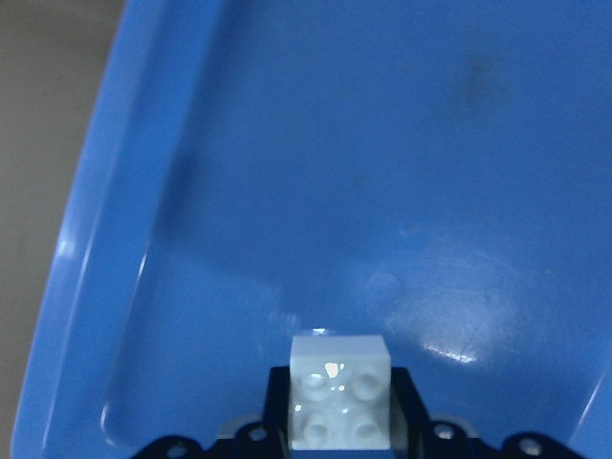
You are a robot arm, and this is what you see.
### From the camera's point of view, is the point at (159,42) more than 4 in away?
Yes.

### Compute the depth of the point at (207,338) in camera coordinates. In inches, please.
8.0 in.

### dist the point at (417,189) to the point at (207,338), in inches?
4.5 in.

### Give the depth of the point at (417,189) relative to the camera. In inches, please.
7.4 in.

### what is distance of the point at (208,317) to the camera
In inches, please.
7.9 in.

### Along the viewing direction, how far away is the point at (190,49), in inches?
7.2 in.

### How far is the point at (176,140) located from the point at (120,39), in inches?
1.7 in.

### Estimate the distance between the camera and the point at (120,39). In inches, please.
6.5 in.

